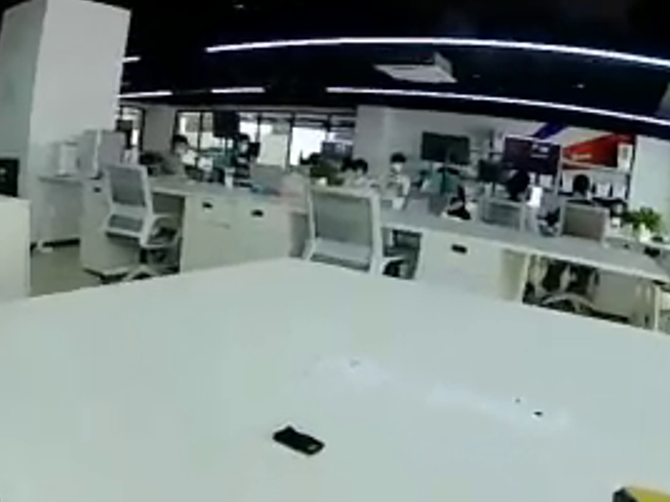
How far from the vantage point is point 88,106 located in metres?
4.57

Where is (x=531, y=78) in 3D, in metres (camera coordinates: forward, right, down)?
(5.010, 2.043, -1.804)

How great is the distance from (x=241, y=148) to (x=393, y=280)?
416.4cm

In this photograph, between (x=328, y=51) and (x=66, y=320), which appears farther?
(x=328, y=51)

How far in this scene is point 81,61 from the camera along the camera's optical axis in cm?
443.9

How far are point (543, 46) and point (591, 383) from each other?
4.88m

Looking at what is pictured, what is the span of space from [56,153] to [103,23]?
4.711 feet

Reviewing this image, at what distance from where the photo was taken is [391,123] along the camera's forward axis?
17.232ft

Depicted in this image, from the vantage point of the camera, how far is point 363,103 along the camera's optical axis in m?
5.15

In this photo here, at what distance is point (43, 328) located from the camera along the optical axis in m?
0.60

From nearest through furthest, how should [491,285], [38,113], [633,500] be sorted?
1. [633,500]
2. [491,285]
3. [38,113]

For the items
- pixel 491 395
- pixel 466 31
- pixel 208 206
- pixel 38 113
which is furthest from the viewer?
pixel 466 31

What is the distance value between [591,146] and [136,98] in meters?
4.82

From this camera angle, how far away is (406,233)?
2.90m

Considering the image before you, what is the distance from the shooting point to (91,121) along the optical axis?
4.60 m

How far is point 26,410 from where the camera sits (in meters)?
0.39

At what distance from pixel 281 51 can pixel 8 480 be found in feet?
18.05

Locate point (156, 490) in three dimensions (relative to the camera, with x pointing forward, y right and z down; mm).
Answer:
(324, -124, 166)

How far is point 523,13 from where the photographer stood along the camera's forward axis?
4227mm

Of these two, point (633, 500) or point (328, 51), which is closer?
point (633, 500)

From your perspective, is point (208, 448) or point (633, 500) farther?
point (208, 448)

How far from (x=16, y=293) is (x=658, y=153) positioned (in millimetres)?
5226

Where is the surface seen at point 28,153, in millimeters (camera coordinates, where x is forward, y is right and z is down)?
(4124, -2744, -915)
